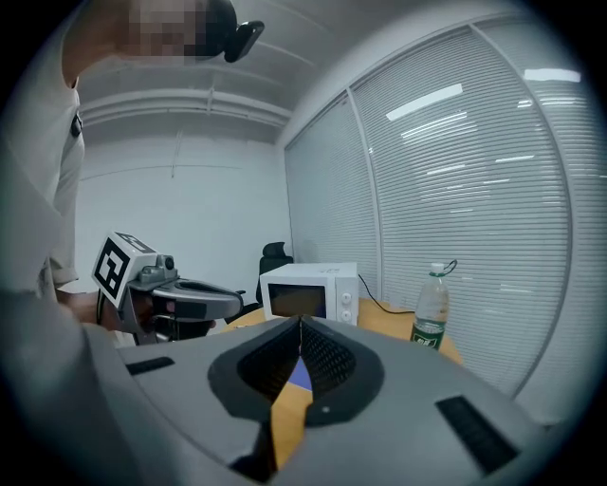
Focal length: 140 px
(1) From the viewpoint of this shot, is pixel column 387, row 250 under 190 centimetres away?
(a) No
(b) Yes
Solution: b
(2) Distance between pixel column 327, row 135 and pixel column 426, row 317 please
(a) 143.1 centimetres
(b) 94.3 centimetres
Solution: a
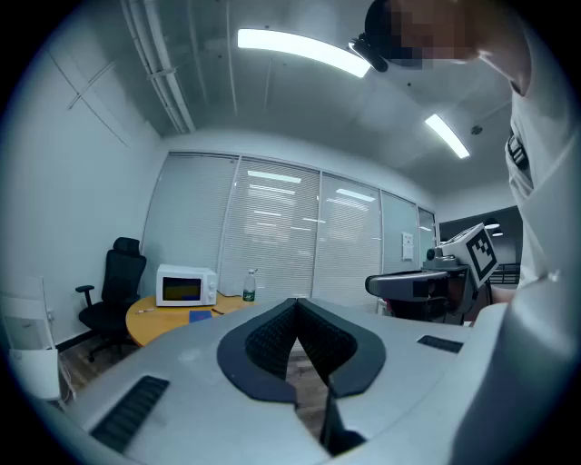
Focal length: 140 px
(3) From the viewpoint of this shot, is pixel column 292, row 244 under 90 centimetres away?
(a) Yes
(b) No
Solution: b
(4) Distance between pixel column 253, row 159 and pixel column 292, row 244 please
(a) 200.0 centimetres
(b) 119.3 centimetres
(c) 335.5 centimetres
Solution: b
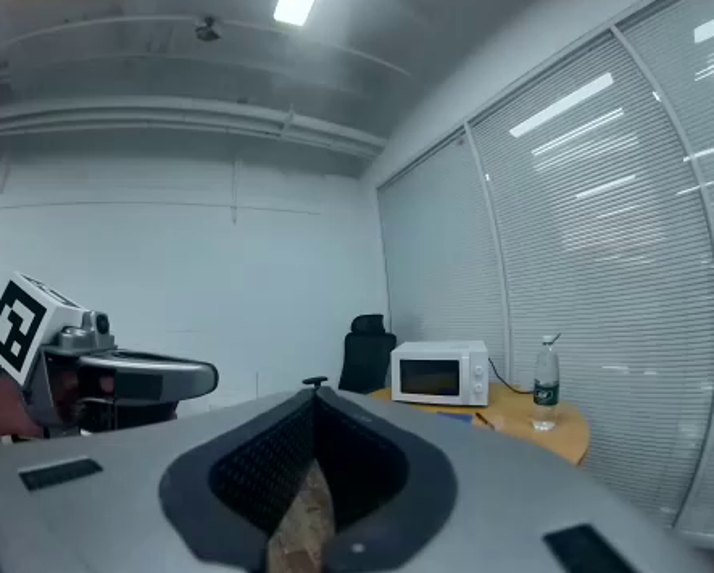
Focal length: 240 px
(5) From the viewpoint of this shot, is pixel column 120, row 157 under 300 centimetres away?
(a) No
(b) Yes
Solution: b
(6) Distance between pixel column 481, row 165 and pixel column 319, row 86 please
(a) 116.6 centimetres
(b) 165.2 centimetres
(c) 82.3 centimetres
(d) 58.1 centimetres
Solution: b
